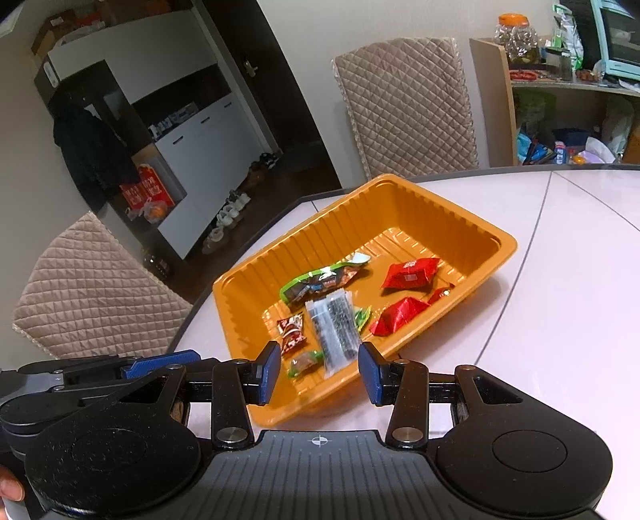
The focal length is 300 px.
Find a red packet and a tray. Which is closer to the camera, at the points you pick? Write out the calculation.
Red packet: pixel (416, 273), depth ≈ 29.7 cm
Tray: pixel (394, 221), depth ≈ 39.3 cm
Comparison: 29.7 < 39.3
Answer: red packet
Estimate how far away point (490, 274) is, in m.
0.222
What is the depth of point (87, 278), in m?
0.691
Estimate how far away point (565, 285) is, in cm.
24.2
